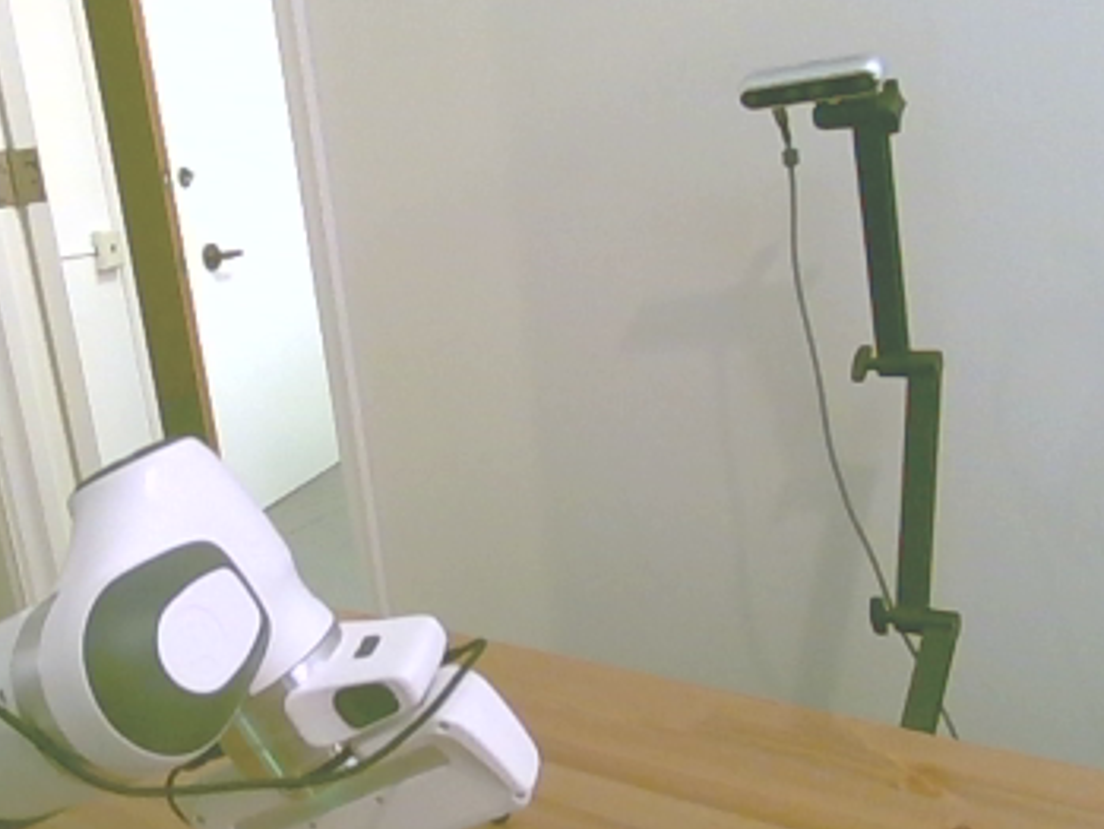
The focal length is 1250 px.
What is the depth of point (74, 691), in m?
0.523
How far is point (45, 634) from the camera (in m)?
0.540
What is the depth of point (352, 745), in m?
0.642
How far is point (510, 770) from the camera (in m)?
0.619
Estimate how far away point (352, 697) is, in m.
0.612
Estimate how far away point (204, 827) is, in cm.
68.7
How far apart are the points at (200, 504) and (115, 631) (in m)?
0.097
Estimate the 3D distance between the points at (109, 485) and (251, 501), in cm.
7.4
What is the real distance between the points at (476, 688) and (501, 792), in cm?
5.3
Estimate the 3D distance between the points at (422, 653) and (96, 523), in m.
0.171
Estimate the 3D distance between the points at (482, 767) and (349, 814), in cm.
8.3
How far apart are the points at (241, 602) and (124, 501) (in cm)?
7.5
